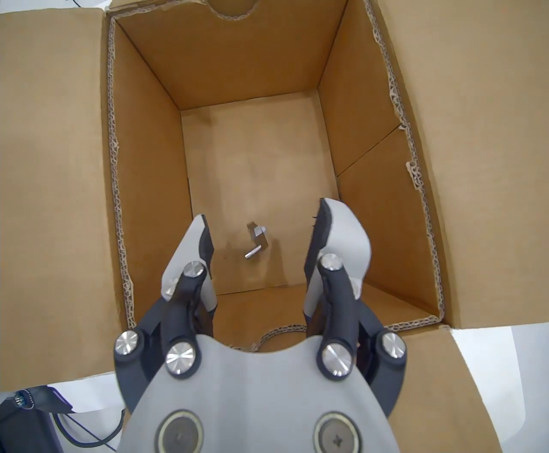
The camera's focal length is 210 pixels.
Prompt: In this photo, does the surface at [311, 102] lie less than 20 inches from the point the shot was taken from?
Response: Yes.

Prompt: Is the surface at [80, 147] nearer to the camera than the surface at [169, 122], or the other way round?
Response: surface at [80, 147]

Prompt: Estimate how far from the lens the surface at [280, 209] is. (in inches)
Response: 11.7

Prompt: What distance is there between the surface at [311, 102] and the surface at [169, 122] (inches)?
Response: 8.2

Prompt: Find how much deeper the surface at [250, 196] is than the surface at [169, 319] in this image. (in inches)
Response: 9.0

